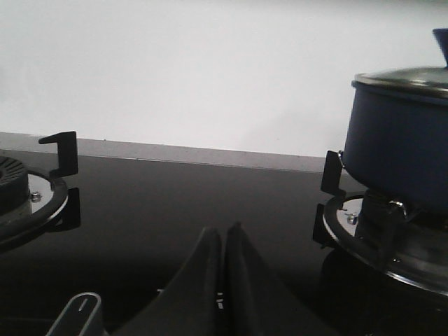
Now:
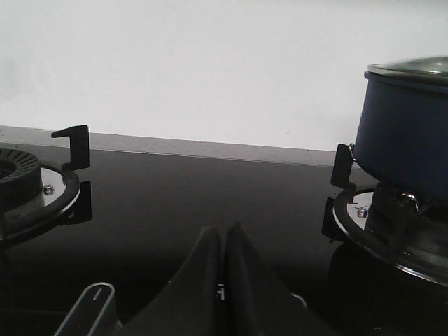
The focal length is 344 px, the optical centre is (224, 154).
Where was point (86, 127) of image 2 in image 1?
[74, 133]
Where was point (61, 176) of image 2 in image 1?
[48, 182]
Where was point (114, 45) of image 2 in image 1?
[104, 51]
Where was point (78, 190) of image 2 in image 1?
[66, 197]
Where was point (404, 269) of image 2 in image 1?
[393, 275]
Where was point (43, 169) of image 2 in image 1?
[30, 176]
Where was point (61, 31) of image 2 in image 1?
[50, 36]
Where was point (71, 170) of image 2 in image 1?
[59, 177]
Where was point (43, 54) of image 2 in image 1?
[32, 59]
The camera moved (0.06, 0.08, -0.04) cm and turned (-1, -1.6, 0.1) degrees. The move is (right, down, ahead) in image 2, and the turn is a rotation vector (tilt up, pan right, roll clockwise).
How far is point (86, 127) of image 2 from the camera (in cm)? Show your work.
In image 1: (74, 133)
Lens distortion: small
Without the rotation = (74, 133) rotated by (1, 1.6, -0.1) degrees = (85, 127)
Disparity in x = 85 − 86 = -1 px, too small to triangulate
Depth ≈ 38.0 cm
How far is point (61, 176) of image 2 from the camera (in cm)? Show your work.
In image 1: (48, 182)
Lens distortion: small
Without the rotation = (48, 182) rotated by (1, 1.6, -0.1) degrees = (60, 176)
Disparity in x = 60 − 61 = -1 px, too small to triangulate
Depth ≈ 38.8 cm
